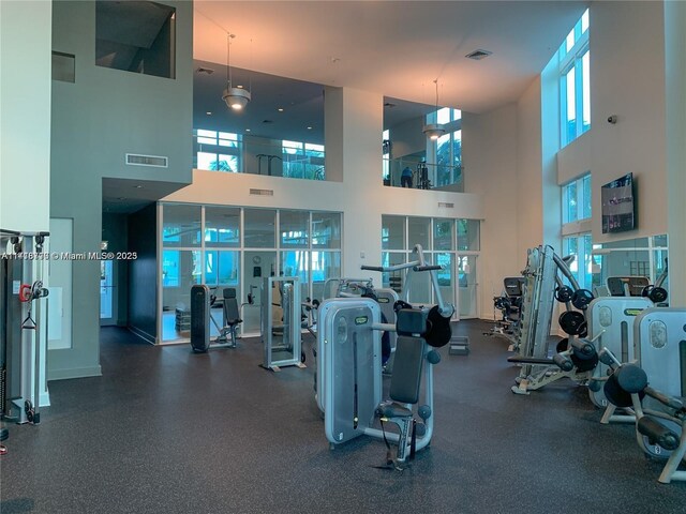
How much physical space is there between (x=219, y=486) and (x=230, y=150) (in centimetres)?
779

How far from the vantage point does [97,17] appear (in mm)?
7660

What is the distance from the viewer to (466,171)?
1314 centimetres

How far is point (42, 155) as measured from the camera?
500 cm

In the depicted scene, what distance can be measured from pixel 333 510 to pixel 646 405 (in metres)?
2.55

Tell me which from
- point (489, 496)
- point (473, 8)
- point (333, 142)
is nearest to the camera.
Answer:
point (489, 496)

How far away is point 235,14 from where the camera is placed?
753 cm

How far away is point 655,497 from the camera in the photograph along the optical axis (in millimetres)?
2949

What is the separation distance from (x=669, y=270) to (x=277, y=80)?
888 cm

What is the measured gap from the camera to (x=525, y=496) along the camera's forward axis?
297 cm

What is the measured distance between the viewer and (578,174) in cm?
916

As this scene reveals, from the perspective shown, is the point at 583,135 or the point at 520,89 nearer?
the point at 583,135

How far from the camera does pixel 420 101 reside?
1171cm

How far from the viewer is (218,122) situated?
1424cm

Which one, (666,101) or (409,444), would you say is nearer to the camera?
(409,444)

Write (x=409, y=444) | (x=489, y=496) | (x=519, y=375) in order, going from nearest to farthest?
(x=489, y=496) → (x=409, y=444) → (x=519, y=375)

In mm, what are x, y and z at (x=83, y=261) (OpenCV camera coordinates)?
(-3503, 65, 6426)

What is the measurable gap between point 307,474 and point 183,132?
5375mm

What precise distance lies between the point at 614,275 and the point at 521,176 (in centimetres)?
494

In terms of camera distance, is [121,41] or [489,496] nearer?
[489,496]

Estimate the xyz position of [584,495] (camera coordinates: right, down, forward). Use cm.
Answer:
(151, 149, 298)

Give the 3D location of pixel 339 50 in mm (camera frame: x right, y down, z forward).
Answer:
(-70, -3847, 8891)

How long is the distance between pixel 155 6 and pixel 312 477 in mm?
7093
